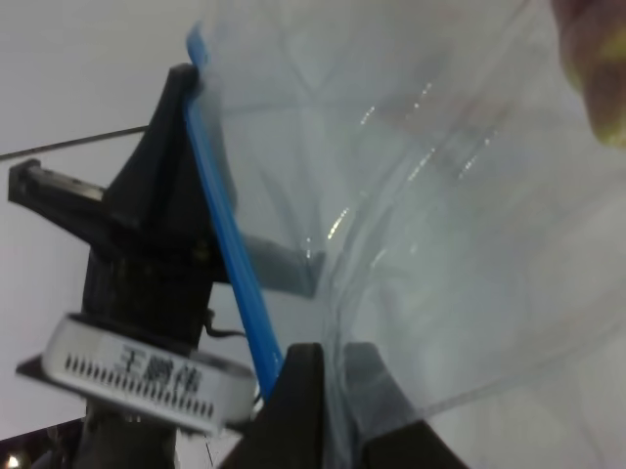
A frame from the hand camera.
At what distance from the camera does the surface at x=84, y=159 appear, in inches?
31.3 in.
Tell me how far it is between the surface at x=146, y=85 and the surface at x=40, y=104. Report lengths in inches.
I'd say 5.2 in.
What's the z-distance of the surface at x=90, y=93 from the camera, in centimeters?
Looks like 75.7 cm.
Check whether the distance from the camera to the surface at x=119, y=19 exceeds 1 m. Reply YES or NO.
NO
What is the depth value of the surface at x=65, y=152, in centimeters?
I'd estimate 78.5 cm.
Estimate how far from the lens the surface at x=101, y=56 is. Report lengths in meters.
Depth: 0.734 m.
